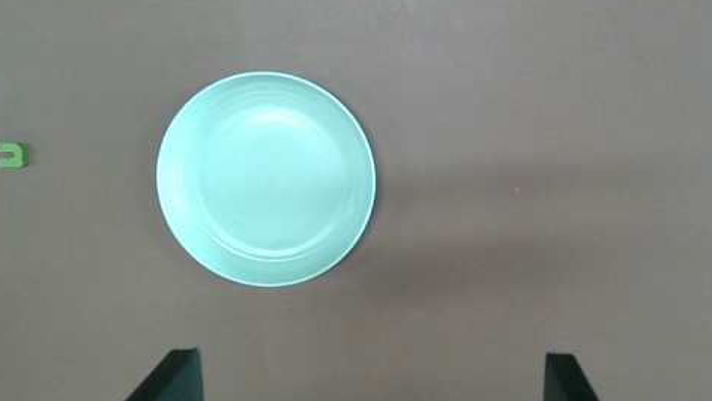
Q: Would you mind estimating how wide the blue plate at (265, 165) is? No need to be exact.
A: 20 cm
